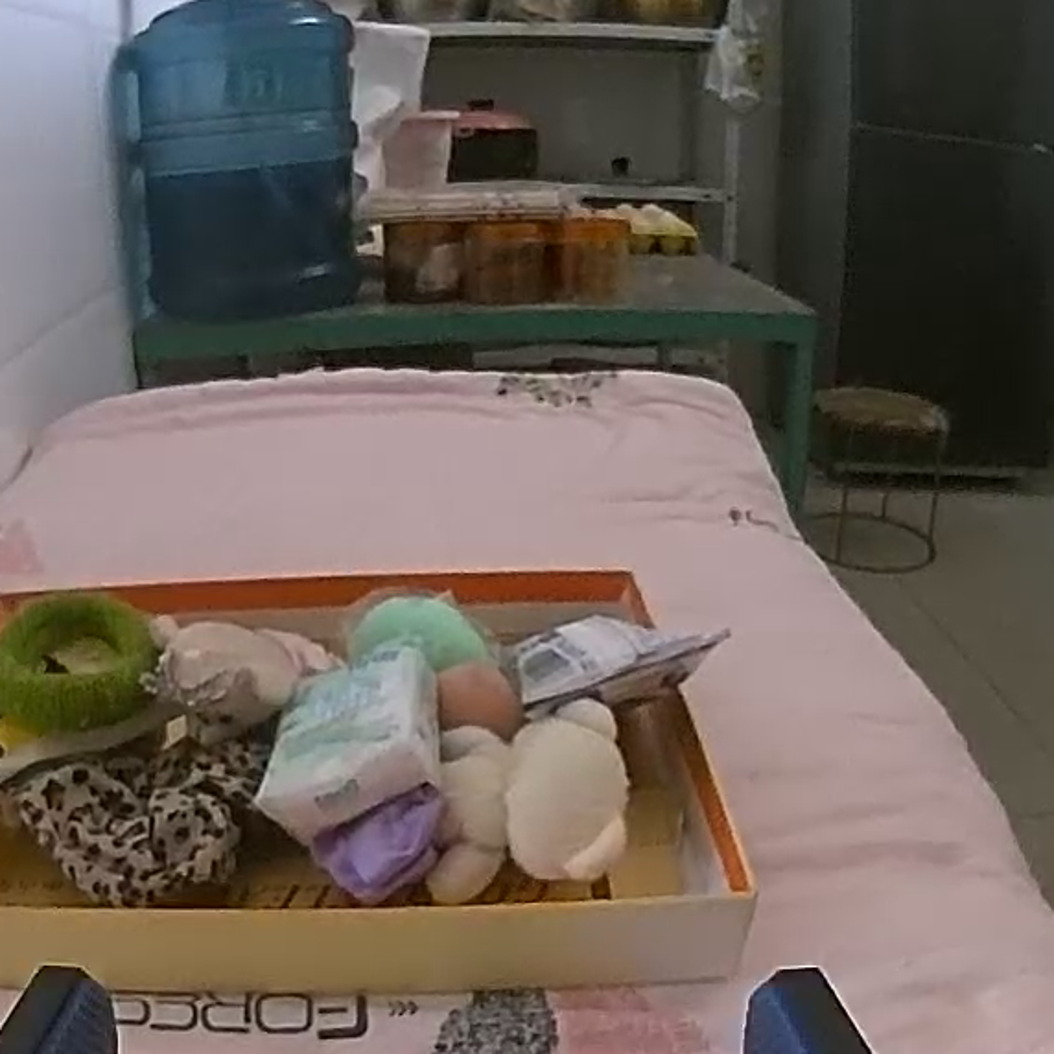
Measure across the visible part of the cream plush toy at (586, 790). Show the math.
Physical size: about 3.9 cm
Edges: (507, 787), (629, 792)
Size in pixels = sqrt((629 - 507)^2 + (792 - 787)^2) = 122 px
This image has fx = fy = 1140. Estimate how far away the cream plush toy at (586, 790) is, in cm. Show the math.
Distance = focal length * physical size / size in pixels = 1140 * 3.9 / 122 = 36.4 cm
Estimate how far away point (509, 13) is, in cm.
207.5
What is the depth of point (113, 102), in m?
1.143
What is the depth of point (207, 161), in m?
1.230
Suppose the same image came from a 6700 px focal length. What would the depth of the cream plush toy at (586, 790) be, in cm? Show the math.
Distance = focal length * physical size / size in pixels = 6700 * 3.9 / 122 = 214.2 cm
